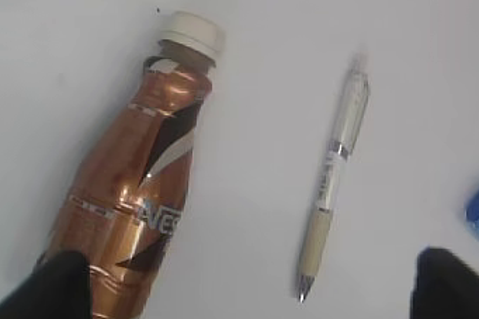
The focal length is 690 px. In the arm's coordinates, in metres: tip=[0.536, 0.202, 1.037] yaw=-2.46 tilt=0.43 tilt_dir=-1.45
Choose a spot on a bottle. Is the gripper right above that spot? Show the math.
Bottle: pixel (121, 211)
Where the gripper would land: (138, 181)
Offset right in the picture ≈ -0.007 m
Offset up in the picture ≈ -0.014 m
Picture right, in the arm's axes = (cos(yaw), sin(yaw)) = (cos(-2.46), sin(-2.46)) = (-0.777, -0.630)
Picture up, in the arm's axes = (-sin(yaw), cos(yaw)) = (0.630, -0.777)
Move = offset right × picture right + offset up × picture up = -0.007 × (-0.777, -0.630) + (-0.014) × (0.630, -0.777) = (-0.003, 0.015) m
New position = tip + move = (0.536, 0.202) + (-0.003, 0.015) = (0.533, 0.217) m
Distance to move = √((-0.003)² + 0.015²) = 0.015 m
Lined up (within 0.02 m)? 0.015 < 0.02, so yes
